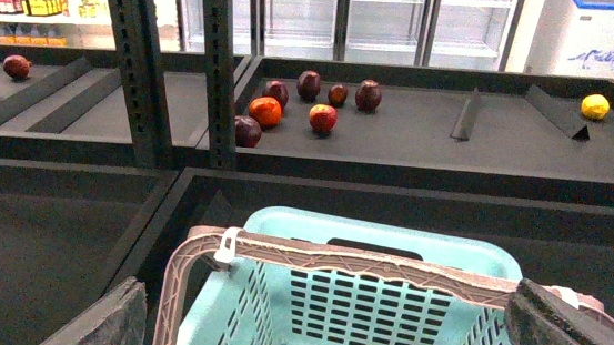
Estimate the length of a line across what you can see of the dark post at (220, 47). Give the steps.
Actual size ≈ 4.6 cm
Opposite edges: (205, 48), (232, 47)
Size in pixels = sqrt((232 - 205)^2 + (48 - 47)^2) = 27 px
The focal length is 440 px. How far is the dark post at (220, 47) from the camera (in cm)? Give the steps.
Distance from the camera = focal length * actual size / size in pixels = 440 * 4.6 / 27 = 75.0 cm
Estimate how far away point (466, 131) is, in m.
1.244
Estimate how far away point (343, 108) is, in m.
1.425
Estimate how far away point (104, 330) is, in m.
0.080
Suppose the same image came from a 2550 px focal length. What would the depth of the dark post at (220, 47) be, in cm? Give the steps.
Distance from the camera = focal length * actual size / size in pixels = 2550 * 4.6 / 27 = 434.4 cm
